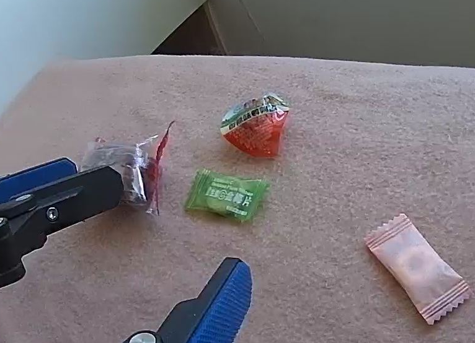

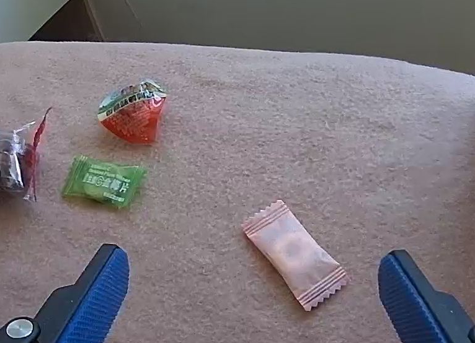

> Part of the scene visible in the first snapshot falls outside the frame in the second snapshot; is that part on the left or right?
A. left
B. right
A
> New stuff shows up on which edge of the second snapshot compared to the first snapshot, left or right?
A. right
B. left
A
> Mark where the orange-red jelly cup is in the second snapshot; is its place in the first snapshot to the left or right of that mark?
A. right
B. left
A
